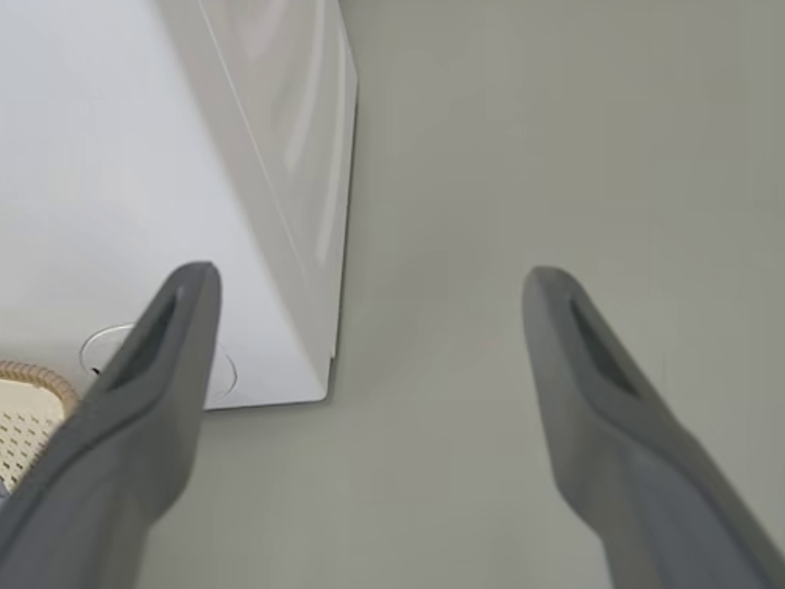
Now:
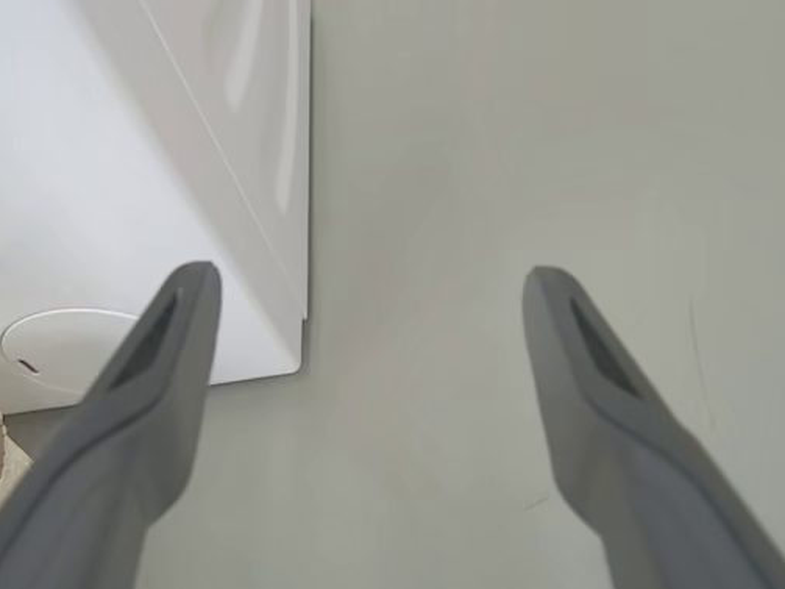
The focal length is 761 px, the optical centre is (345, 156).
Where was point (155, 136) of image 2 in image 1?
[231, 185]
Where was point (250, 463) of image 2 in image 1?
[277, 475]
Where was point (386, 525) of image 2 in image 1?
[389, 534]
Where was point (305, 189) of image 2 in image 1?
[340, 249]
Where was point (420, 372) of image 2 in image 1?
[428, 410]
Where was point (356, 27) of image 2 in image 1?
[395, 114]
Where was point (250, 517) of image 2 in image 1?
[273, 521]
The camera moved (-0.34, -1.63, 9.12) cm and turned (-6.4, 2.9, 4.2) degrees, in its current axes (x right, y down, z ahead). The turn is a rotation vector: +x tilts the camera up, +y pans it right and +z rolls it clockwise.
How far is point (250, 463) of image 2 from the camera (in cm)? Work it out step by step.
Same point in image 1: (277, 475)
Lens distortion: small
Without the rotation = (277, 475) rotated by (6.4, -2.9, -4.2) degrees = (261, 386)
Shift in y = 386 - 463 = -77 px
Pixels from centre = 386 - 156 = 230 px
Depth = (focal length * move down - pixels from centre * move ahead) / shift = (761 * (-1.63) - 230 * 9.12) / (-77) = (-1240.43 - 2097.6) / (-77) = -3338.03 / (-77) = 43.4 cm
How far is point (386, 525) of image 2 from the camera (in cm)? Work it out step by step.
Same point in image 1: (389, 534)
Lens distortion: small
Without the rotation = (389, 534) rotated by (6.4, -2.9, -4.2) degrees = (372, 430)
Shift in y = 430 - 525 = -95 px
Pixels from centre = 430 - 156 = 274 px
Depth = (focal length * move down - pixels from centre * move ahead) / shift = (761 * (-1.63) - 274 * 9.12) / (-95) = (-1240.43 - 2498.88) / (-95) = -3739.31 / (-95) = 39.4 cm
